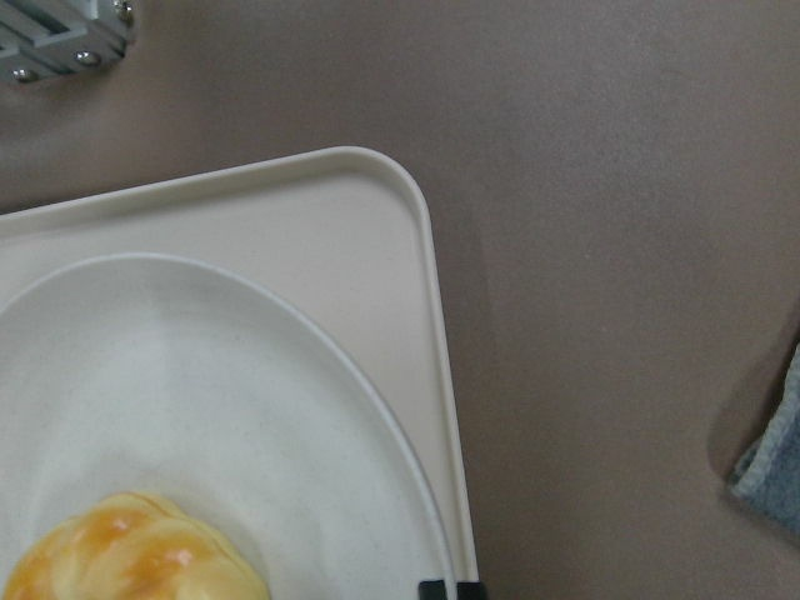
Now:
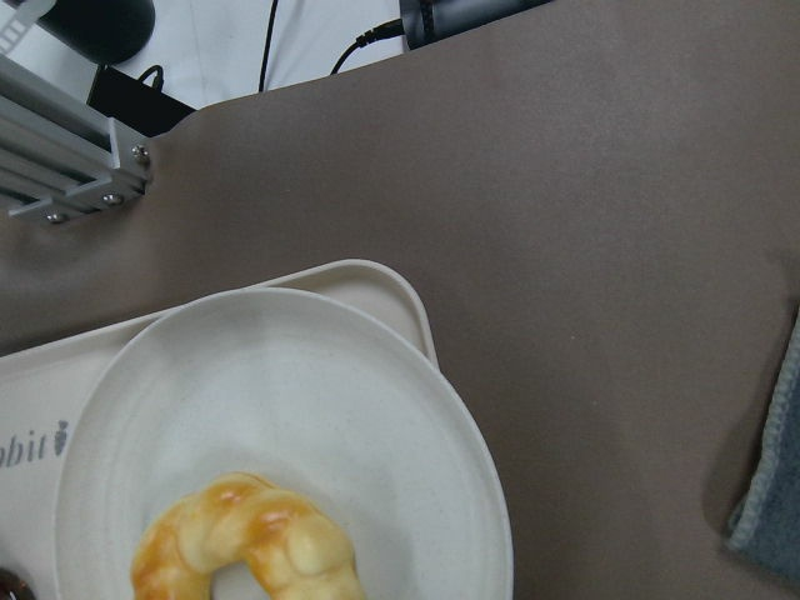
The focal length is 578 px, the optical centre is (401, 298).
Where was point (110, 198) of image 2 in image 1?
[85, 56]
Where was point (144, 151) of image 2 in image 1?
[127, 7]
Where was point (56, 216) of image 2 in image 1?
[24, 73]
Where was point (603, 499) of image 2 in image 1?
[600, 432]
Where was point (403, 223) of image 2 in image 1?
[412, 113]
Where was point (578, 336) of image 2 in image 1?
[594, 255]
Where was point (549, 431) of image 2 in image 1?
[550, 355]
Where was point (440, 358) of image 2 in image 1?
[438, 266]
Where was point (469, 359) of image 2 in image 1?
[470, 270]
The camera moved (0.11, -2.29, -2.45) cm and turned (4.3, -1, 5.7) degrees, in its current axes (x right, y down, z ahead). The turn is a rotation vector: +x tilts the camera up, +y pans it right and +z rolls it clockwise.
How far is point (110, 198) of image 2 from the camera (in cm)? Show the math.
Same point in image 1: (85, 56)
Lens distortion: small
With the camera's turn undone = (85, 56) rotated by (-4.3, 1, -5.7) degrees = (86, 138)
Parallax in y = 138 − 198 = -60 px
Pixels from centre = 138 − 298 = -160 px
Depth = (focal length × move down − pixels from centre × move ahead) / parallax = (578 × (-2.29) − (-160) × (-2.45)) / (-60) = (-1323.62 − 392) / (-60) = -1715.62 / (-60) = 28.6 cm
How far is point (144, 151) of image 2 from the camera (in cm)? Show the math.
Same point in image 1: (127, 7)
Lens distortion: small
With the camera's turn undone = (127, 7) rotated by (-4.3, 1, -5.7) degrees = (123, 88)
Parallax in y = 88 − 151 = -63 px
Pixels from centre = 88 − 298 = -210 px
Depth = (focal length × move down − pixels from centre × move ahead) / parallax = (578 × (-2.29) − (-210) × (-2.45)) / (-63) = (-1323.62 − 514.5) / (-63) = -1838.12 / (-63) = 29.2 cm
